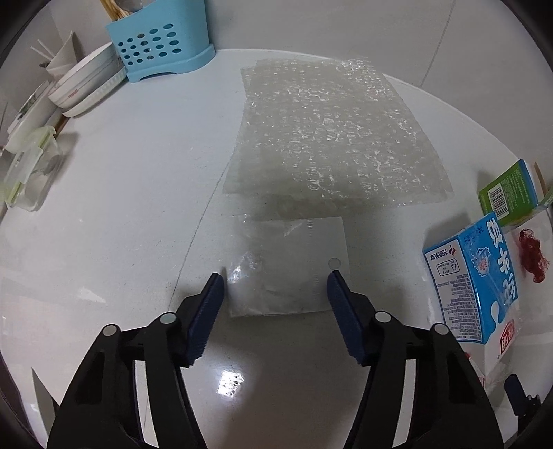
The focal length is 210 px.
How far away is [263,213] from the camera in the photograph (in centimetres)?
14.0

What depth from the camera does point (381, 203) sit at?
0.142 meters

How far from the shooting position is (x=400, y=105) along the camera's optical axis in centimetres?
18.4

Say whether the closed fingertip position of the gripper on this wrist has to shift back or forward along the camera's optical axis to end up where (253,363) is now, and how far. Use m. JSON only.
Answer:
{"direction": "back", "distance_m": 0.025}

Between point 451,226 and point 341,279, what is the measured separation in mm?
122

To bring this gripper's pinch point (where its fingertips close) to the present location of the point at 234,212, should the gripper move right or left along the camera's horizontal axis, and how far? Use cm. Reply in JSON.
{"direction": "left", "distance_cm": 2.7}

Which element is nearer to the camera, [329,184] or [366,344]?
[366,344]

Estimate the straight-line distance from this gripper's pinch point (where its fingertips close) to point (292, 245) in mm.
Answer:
26

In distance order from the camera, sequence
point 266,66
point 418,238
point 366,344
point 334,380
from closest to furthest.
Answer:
point 366,344
point 334,380
point 418,238
point 266,66

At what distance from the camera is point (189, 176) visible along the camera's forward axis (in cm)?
15.3

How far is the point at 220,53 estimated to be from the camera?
244mm

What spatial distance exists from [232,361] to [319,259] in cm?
8.3

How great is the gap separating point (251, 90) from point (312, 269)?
188 millimetres

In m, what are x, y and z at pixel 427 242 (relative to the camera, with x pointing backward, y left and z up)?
(-0.130, -0.115, -0.012)

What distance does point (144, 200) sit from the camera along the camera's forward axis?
0.147 meters

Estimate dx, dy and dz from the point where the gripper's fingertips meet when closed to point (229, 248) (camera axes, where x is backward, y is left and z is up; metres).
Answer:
(-0.002, 0.029, 0.022)

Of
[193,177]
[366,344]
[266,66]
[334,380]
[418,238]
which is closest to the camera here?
[366,344]

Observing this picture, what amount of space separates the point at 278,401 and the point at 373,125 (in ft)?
0.763

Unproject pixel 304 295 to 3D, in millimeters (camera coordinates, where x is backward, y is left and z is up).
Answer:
(-121, -18, -40)

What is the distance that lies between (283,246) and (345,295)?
0.174ft

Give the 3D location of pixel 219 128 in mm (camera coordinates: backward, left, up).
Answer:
(-172, 49, 89)

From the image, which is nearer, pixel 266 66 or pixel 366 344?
pixel 366 344

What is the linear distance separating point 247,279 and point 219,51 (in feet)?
1.125

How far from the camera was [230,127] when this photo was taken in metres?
0.172

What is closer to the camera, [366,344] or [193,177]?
[366,344]

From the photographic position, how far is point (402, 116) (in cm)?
17.7

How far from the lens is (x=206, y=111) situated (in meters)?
0.183
